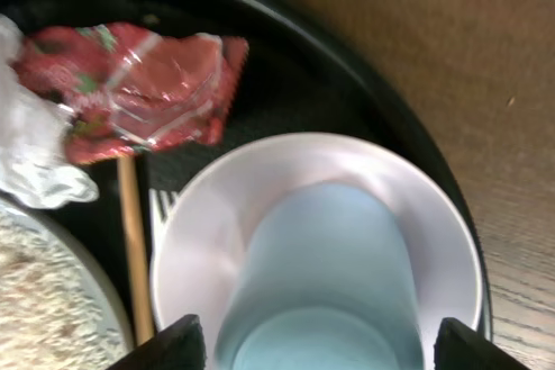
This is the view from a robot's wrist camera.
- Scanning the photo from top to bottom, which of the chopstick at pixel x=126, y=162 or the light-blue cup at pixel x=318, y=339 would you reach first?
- The chopstick.
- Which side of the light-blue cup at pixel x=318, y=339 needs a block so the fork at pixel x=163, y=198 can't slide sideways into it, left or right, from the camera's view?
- Left.
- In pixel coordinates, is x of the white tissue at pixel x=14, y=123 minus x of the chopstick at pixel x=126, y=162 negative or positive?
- Negative.
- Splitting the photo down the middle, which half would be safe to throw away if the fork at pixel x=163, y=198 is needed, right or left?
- Right.
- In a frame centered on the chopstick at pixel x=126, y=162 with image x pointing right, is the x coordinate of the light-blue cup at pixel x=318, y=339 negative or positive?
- Positive.
